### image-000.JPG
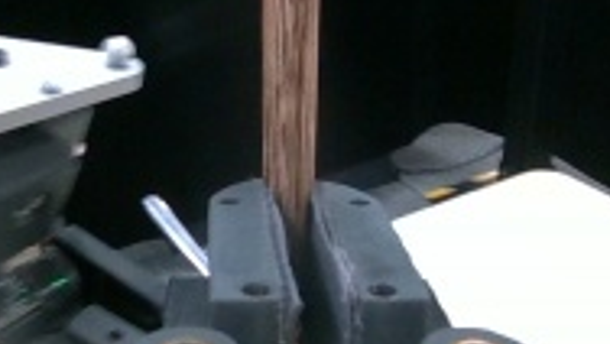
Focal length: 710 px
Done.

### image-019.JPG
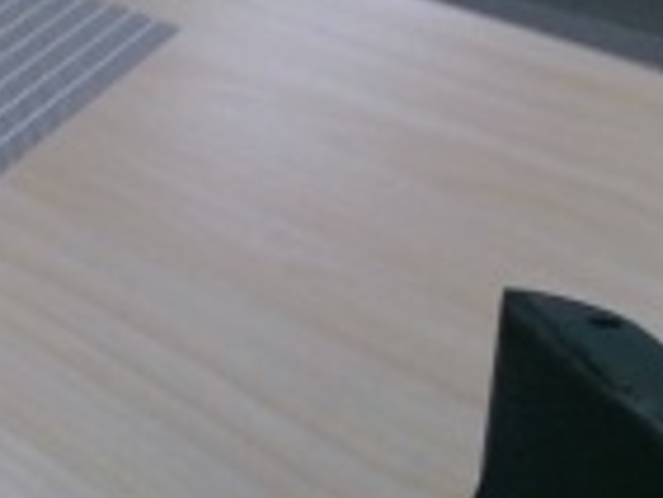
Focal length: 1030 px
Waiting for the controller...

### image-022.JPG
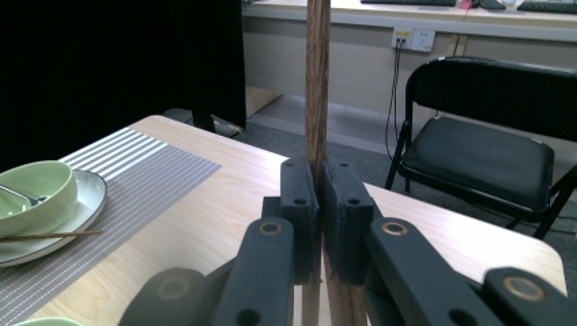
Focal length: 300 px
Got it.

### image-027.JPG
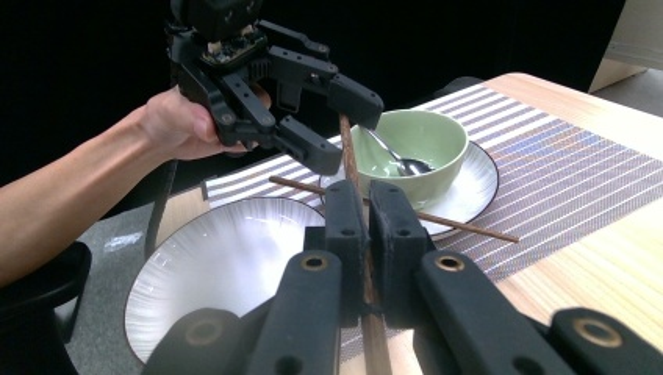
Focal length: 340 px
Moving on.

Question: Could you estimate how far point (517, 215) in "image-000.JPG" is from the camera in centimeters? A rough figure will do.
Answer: Looks like 57 cm.

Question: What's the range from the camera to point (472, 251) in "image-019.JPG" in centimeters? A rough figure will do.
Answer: Somewhere near 36 cm.

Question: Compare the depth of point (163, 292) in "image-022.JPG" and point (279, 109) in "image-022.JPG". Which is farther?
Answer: Looks like point (279, 109) in "image-022.JPG".

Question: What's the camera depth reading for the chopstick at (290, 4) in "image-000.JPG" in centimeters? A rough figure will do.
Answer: Maybe 9 cm.

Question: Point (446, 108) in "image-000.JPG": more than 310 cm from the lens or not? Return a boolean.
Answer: False

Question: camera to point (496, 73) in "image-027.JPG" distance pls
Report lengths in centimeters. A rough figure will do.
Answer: Somewhere near 153 cm.

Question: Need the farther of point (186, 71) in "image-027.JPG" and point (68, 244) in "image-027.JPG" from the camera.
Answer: Point (68, 244) in "image-027.JPG" is the more distant one.

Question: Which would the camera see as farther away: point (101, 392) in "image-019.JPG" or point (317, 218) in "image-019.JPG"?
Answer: I think point (317, 218) in "image-019.JPG".

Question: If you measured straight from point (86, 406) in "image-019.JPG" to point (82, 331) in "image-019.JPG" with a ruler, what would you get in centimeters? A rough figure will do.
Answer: 3 cm

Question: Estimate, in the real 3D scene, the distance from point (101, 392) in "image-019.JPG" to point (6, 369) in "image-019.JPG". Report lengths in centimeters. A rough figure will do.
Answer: The distance is about 3 cm.

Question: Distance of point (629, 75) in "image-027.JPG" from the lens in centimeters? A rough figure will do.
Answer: About 166 cm.

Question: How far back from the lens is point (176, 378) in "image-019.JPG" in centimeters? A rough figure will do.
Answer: 30 cm, roughly.

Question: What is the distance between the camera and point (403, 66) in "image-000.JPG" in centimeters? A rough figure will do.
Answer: Its depth is about 175 cm.

